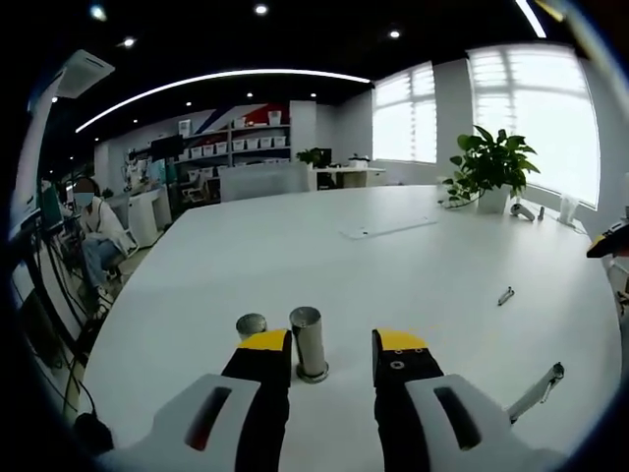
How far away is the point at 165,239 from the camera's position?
421 mm

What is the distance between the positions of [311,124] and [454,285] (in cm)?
568.6

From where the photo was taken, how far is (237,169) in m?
0.89

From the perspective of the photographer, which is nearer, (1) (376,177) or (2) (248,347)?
(2) (248,347)

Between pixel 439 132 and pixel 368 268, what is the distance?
3.09 metres

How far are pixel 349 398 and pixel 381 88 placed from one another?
4748 mm

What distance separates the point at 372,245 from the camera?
379 mm

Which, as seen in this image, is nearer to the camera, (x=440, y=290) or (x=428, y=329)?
(x=428, y=329)

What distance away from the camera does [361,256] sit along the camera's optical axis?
0.34 metres

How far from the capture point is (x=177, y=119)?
357.6cm

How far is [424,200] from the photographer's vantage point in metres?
0.80

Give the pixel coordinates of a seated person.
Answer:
[94,231]

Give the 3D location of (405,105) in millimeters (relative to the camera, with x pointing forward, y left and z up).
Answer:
(2968, -1367, 2394)

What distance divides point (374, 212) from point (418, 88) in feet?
11.25

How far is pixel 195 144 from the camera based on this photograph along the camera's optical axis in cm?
391.4

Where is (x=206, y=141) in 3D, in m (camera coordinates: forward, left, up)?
(4.030, 2.975, 2.415)

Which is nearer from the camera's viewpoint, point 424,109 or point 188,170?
point 424,109

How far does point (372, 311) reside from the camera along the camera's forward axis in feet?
0.70
